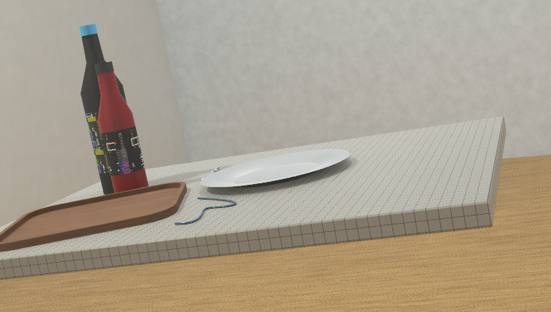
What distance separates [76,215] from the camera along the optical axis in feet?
4.244

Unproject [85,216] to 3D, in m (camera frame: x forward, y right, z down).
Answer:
(1.264, -0.296, 0.094)

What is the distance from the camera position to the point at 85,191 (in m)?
1.546

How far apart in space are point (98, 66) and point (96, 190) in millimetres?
275

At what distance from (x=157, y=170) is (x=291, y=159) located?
375mm

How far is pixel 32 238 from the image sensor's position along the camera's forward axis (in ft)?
3.707

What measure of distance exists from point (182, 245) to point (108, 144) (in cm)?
43.1

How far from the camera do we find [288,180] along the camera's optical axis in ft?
4.062

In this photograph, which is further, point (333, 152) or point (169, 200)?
point (333, 152)

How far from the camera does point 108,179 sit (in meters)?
1.447

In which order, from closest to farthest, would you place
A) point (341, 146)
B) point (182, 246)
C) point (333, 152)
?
point (182, 246), point (333, 152), point (341, 146)

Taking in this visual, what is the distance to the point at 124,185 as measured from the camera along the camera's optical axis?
1.387 m

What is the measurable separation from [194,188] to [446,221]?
21.45 inches

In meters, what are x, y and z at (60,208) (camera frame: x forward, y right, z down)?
(1.380, -0.365, 0.089)

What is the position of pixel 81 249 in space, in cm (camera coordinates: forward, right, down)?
(105.3, -25.2, 12.1)

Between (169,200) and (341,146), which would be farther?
(341,146)

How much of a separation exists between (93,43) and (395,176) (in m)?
0.622

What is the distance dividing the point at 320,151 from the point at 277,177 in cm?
14.6

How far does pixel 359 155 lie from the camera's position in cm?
134.8

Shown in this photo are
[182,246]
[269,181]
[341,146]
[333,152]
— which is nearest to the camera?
[182,246]

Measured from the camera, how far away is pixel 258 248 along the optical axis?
0.977 meters

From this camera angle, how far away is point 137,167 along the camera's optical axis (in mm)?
1393
